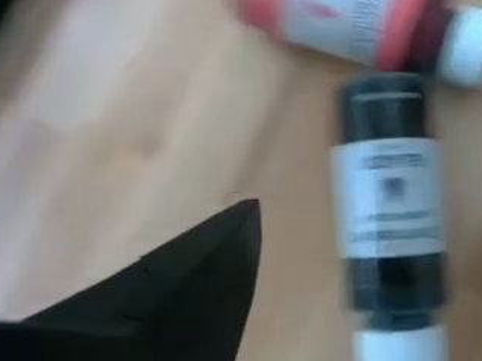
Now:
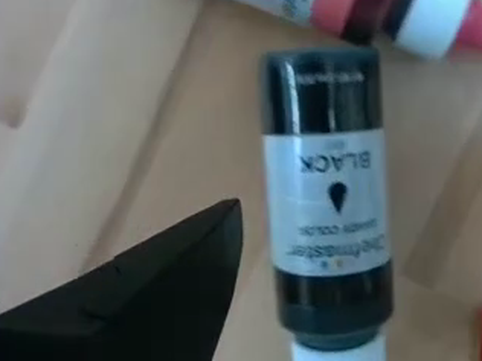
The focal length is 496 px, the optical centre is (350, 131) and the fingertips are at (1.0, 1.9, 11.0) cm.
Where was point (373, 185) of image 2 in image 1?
[426, 181]
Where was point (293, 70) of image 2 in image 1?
[357, 93]
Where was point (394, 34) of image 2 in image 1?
[440, 66]
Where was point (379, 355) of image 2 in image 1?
[440, 342]
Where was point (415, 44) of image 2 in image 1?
[459, 74]
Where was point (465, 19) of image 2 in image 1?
out of view
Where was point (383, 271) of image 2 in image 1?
[438, 258]
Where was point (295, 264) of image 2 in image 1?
[357, 249]
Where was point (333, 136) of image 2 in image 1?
[388, 140]
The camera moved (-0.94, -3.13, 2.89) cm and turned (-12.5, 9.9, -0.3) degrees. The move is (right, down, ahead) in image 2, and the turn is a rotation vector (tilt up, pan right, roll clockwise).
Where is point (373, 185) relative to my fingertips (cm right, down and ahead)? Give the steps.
Same point in image 1: (426, 181)
Lens distortion: small
Without the rotation = (426, 181) rotated by (12.5, -9.9, 0.3) degrees = (339, 72)
Shift in y = 72 - 185 = -113 px
Pixels from centre = 72 - 131 = -59 px
Depth = (focal length * move down - pixels from centre * move ahead) / shift = (496 * (-3.13) - (-59) * 2.89) / (-113) = (-1552.48 - (-170.51)) / (-113) = -1381.97 / (-113) = 12.2 cm
Right of the camera = (x - centre x) * depth / focal length = (373 - 350) * 12.2 / 496 = 0.6 cm
Down from the camera = (y - centre y) * depth / focal length = (185 - 131) * 12.2 / 496 = 1.3 cm
From the fingertips = (right, down, depth) - fingertips = (0.6, 1.3, 12.2) - (1.0, 1.9, 11.0) = (-0.4, -0.6, 1.2) cm
Between the fingers? maybe
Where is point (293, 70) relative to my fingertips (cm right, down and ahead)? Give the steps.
Same point in image 1: (357, 93)
Lens distortion: small
Without the rotation = (357, 93) rotated by (12.5, -9.9, 0.3) degrees = (269, -21)
Shift in y = -21 - 70 = -91 px
Pixels from centre = -21 - 131 = -152 px
Depth = (focal length * move down - pixels from centre * move ahead) / shift = (496 * (-3.13) - (-152) * 2.89) / (-91) = (-1552.48 - (-439.28)) / (-91) = -1113.2 / (-91) = 12.2 cm
Right of the camera = (x - centre x) * depth / focal length = (293 - 350) * 12.2 / 496 = -1.4 cm
Down from the camera = (y - centre y) * depth / focal length = (70 - 131) * 12.2 / 496 = -1.5 cm
From the fingertips = (right, down, depth) - fingertips = (-1.4, -1.5, 12.2) - (1.0, 1.9, 11.0) = (-2.4, -3.4, 1.2) cm
Between the fingers? no
